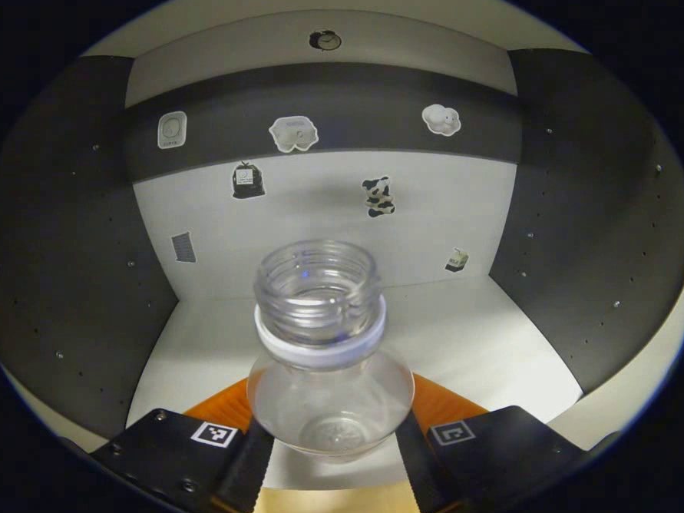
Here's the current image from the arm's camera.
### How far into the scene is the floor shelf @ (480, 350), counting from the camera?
about 8.8 inches

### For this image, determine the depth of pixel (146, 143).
about 7.1 inches

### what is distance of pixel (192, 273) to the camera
about 11.0 inches

